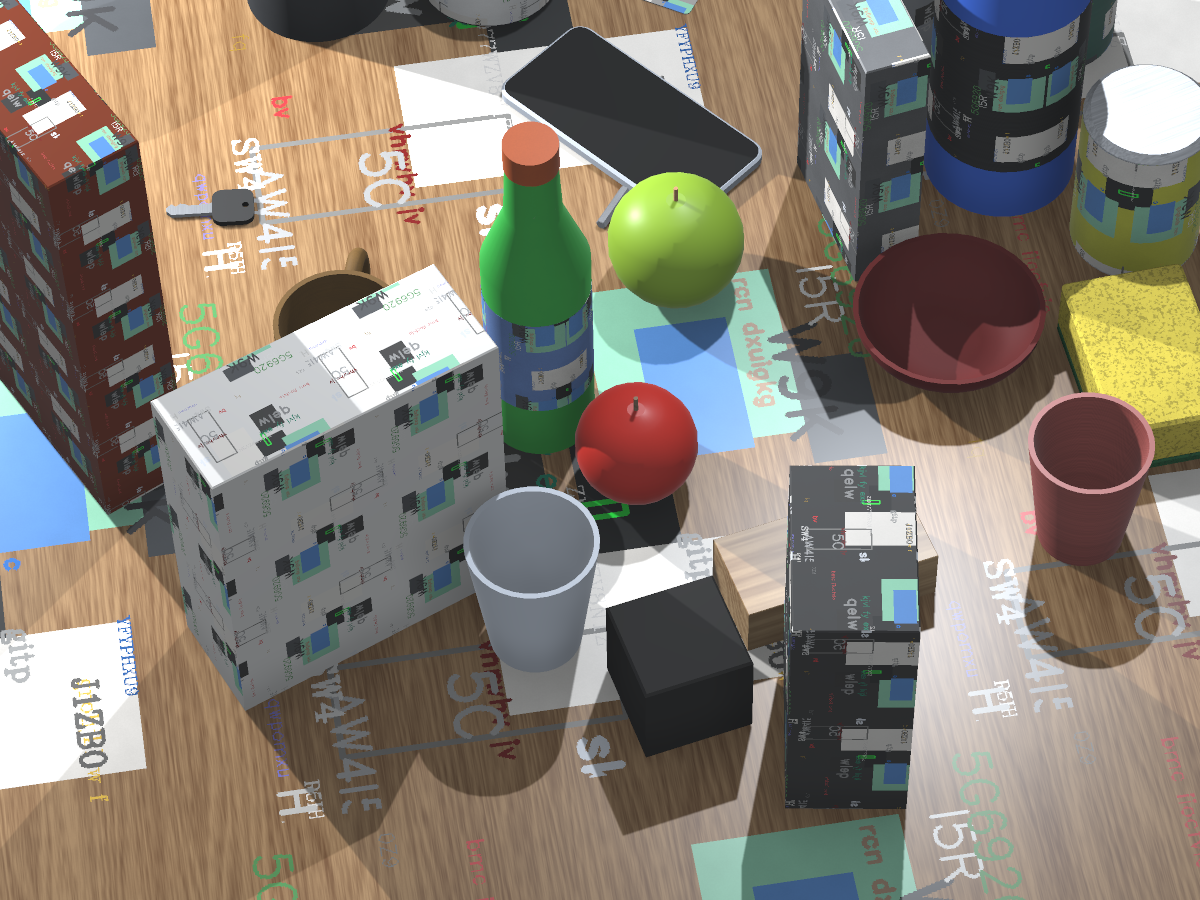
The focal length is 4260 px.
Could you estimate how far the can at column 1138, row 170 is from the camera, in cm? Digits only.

236

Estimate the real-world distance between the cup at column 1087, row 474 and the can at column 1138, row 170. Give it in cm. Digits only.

17

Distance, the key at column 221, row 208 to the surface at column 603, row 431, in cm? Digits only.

31

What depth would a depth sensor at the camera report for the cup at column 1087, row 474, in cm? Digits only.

234

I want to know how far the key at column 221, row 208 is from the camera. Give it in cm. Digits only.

248

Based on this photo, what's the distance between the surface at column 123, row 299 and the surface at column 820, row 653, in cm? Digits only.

42

